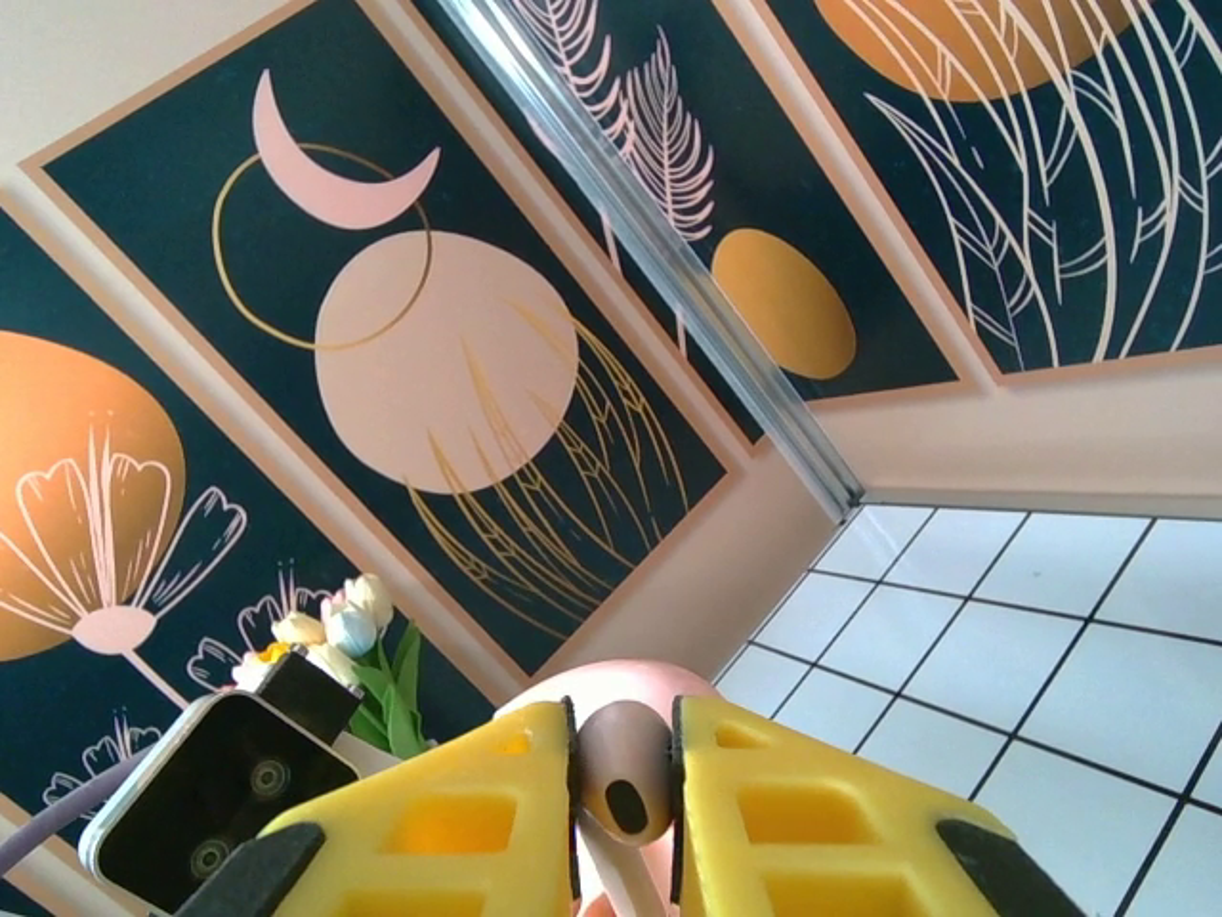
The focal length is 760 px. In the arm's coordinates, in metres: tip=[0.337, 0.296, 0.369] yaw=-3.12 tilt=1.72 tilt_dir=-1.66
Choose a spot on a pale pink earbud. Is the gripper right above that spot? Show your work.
Pale pink earbud: at (623, 765)
Spot straight below the gripper: (627, 744)
Gap right in the image ≈ 0.002 m
Gap up in the image ≈ -0.008 m
Image right, in the arm's axes = (cos(yaw), sin(yaw)) = (cos(-3.12), sin(-3.12)) = (-1.000, -0.022)
Image up, in the arm's axes = (-sin(yaw), cos(yaw)) = (0.022, -1.000)
Move = gap right × image right + gap up × image up = 0.002 × (-1.000, -0.022) + (-0.008) × (0.022, -1.000) = (-0.002, 0.008) m
Goal = tip + move = (0.337, 0.296) + (-0.002, 0.008) = (0.335, 0.304) m
Distance to move = √((-0.002)² + 0.008²) = 0.008 m
Lined up (within 0.02 m)? 0.008 < 0.02, so yes
